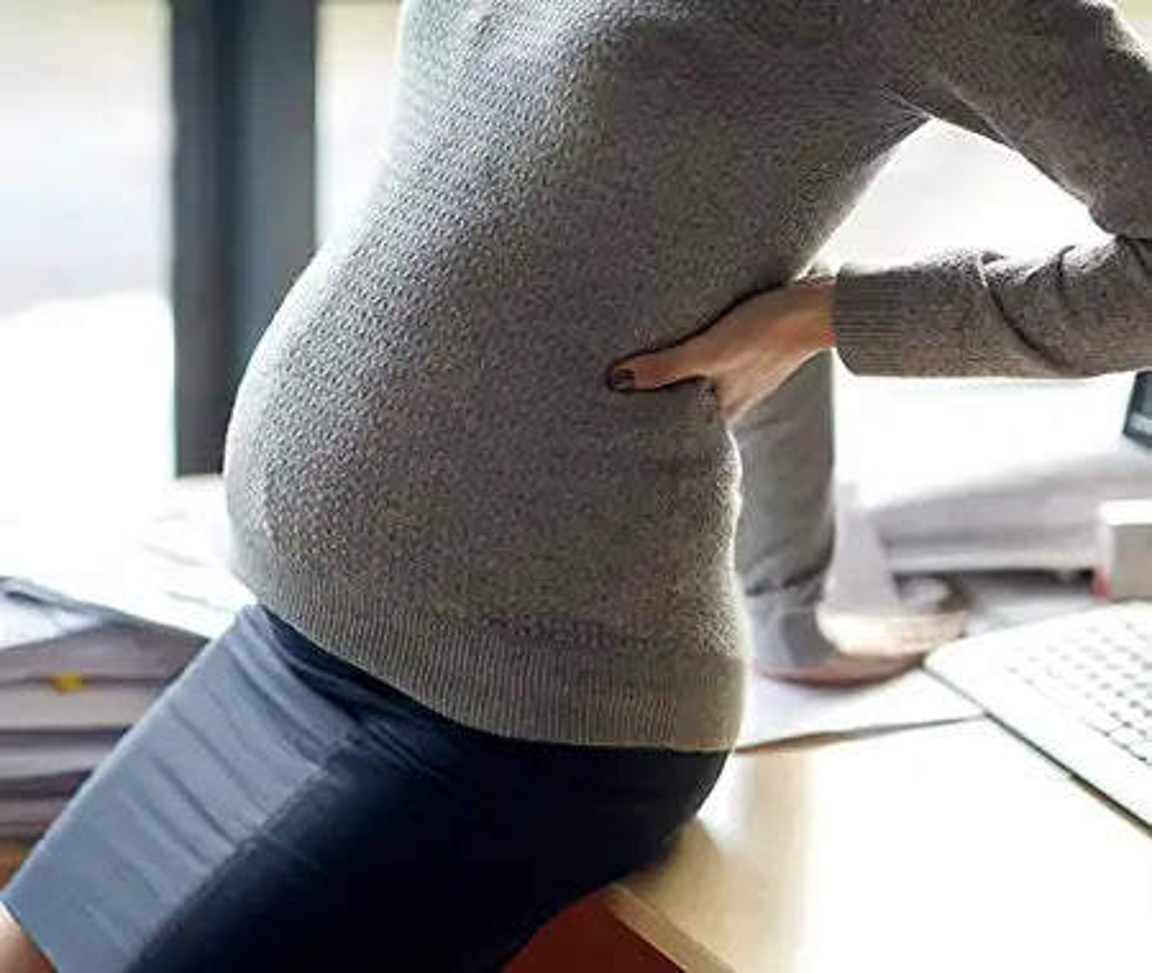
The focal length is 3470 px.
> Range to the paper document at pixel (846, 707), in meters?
Its depth is about 2.23 m.
